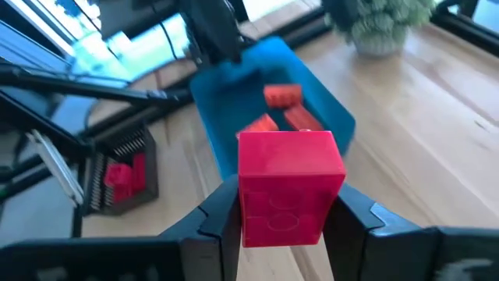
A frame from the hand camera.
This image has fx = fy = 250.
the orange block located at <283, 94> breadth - 39 millimetres
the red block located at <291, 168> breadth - 31 millimetres
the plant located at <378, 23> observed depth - 365 millimetres
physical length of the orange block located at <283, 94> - 64 millimetres
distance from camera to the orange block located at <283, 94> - 429 millimetres
